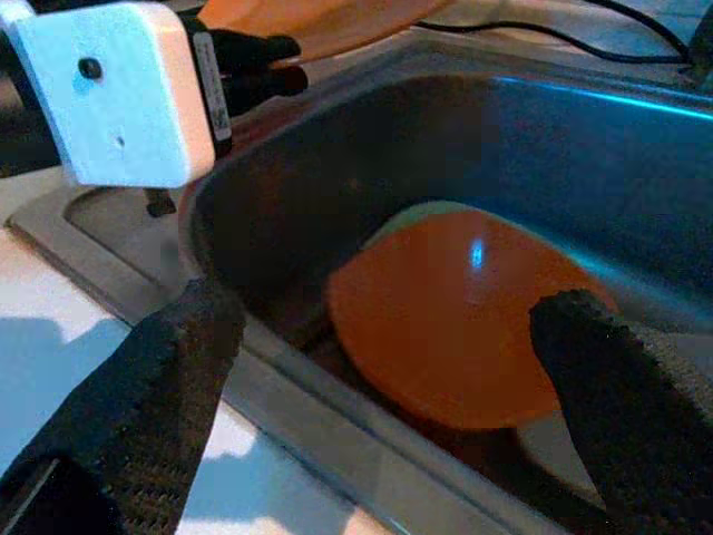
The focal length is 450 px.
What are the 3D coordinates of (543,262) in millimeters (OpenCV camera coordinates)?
(151, 0, 358)

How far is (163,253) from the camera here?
0.694 feet

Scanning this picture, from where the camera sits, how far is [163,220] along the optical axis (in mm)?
233

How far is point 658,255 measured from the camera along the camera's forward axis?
0.383 m

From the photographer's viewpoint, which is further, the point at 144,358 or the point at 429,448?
the point at 429,448

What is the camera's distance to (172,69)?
0.110 meters

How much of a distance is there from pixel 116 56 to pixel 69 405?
86mm

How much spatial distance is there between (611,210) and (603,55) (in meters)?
0.144

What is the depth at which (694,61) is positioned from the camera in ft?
1.117

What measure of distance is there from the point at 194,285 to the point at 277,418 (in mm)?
66

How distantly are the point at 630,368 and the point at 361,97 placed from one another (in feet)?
1.121

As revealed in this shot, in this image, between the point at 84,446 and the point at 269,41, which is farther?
the point at 269,41

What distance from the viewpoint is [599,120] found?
0.367m

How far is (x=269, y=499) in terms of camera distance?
0.411 feet

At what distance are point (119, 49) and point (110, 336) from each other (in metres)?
0.112

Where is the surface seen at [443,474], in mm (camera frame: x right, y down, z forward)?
(26, 62, 130)

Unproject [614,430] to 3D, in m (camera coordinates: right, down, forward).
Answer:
(0.044, 0.029, 0.075)

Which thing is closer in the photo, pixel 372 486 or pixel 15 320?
pixel 372 486

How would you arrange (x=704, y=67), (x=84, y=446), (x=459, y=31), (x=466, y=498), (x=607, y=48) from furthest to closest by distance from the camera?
(x=459, y=31)
(x=607, y=48)
(x=704, y=67)
(x=466, y=498)
(x=84, y=446)

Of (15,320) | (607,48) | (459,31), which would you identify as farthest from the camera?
(459,31)

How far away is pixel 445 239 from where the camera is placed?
37.7cm

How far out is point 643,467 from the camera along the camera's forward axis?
0.068 metres

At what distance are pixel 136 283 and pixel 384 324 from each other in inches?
7.35
